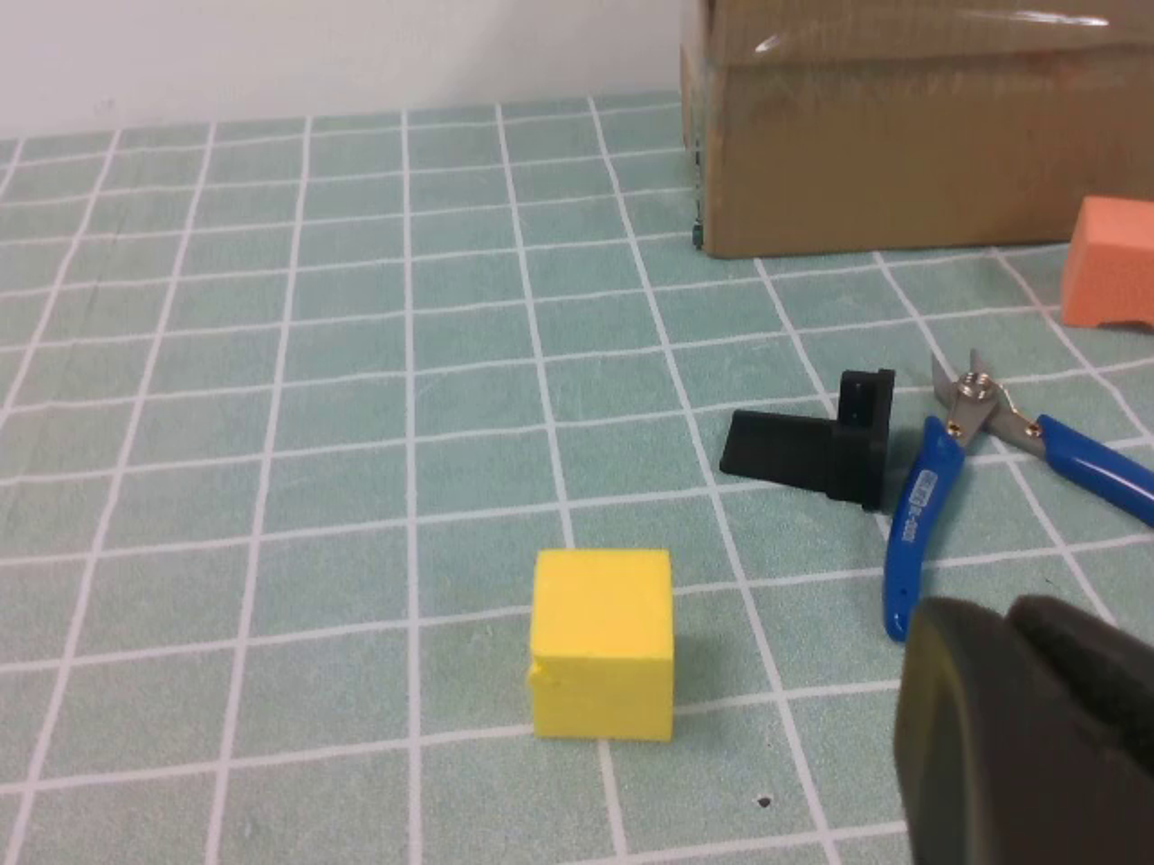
**Question:** hey which is further back, the pliers or the yellow cube
**Answer:** The pliers

